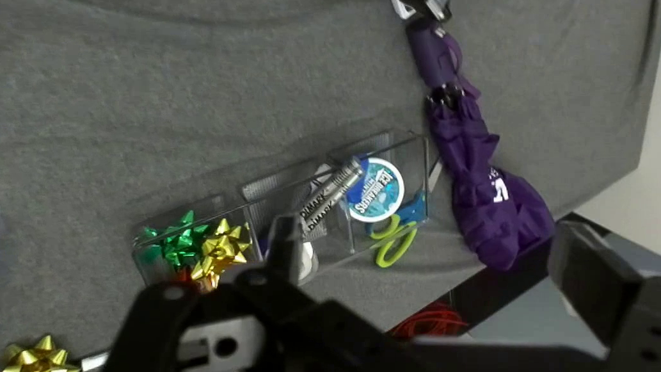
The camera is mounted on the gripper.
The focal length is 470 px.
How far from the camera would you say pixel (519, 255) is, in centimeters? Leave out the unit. 85.3
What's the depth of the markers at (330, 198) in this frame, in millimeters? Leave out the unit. 516
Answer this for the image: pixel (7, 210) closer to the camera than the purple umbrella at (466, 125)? yes
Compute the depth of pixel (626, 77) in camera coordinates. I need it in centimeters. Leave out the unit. 82.1
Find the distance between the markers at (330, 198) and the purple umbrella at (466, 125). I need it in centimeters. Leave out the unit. 23.2
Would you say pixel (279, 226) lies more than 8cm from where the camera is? yes
